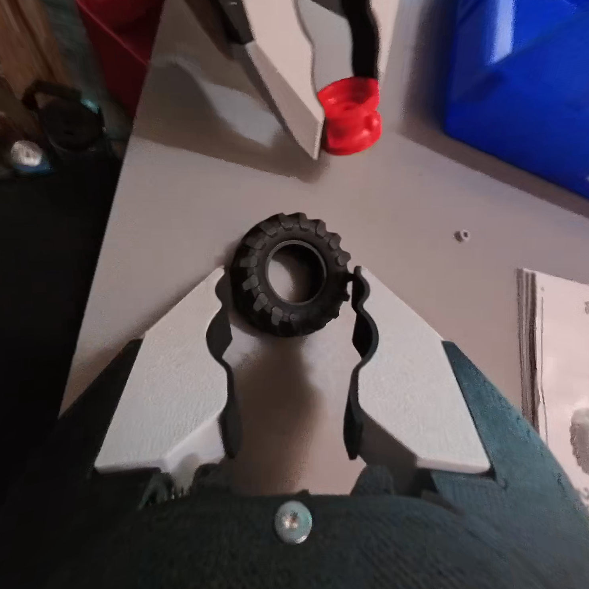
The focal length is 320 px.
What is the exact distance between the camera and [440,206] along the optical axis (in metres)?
0.207

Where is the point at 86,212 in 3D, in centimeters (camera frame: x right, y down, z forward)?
(-12.0, -4.7, 18.5)

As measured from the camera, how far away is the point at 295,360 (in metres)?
0.161

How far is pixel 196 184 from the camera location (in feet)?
0.534

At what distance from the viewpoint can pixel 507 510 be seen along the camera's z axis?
0.179ft

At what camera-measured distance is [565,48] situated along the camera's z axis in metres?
0.148

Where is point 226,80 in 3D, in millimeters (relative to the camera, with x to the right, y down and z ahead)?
(-37, -118, 178)

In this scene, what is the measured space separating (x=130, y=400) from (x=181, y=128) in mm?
145

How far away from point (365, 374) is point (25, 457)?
14.8 cm

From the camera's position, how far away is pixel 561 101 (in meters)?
0.175

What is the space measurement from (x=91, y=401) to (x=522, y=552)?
0.086 meters

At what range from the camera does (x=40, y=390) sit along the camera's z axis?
0.459 feet

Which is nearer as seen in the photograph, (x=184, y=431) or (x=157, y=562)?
(x=157, y=562)

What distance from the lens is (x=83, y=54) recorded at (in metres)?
0.872

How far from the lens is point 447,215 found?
20.7cm

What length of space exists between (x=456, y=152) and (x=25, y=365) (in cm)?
27.4

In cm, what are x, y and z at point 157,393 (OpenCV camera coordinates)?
(-3.2, 2.3, 7.4)

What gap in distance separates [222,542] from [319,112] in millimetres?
148

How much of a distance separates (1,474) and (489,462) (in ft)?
0.583
